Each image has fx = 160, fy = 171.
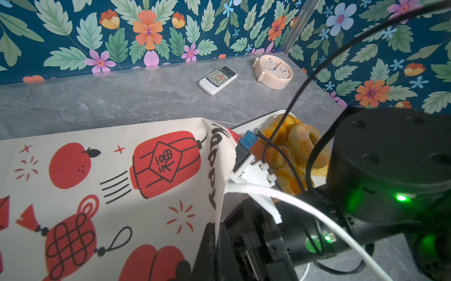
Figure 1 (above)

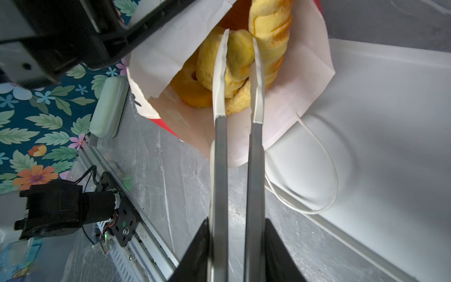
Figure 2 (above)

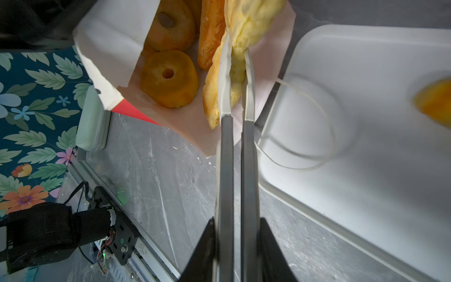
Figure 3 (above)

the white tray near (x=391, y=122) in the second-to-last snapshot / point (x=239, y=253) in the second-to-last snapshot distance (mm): 260
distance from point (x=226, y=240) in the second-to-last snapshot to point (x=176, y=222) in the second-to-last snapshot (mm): 278
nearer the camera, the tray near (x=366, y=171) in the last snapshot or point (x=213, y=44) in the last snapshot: tray near (x=366, y=171) in the last snapshot
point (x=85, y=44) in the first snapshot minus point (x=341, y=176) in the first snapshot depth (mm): 235
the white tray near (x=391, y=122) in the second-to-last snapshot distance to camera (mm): 187
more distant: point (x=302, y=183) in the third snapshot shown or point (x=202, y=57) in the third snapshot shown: point (x=202, y=57) in the third snapshot shown
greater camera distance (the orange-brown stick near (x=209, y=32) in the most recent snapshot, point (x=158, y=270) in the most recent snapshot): point (x=158, y=270) in the most recent snapshot
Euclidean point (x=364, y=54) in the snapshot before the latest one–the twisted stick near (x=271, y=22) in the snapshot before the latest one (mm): 168
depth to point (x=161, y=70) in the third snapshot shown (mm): 233
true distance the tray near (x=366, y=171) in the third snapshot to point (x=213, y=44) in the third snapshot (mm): 242
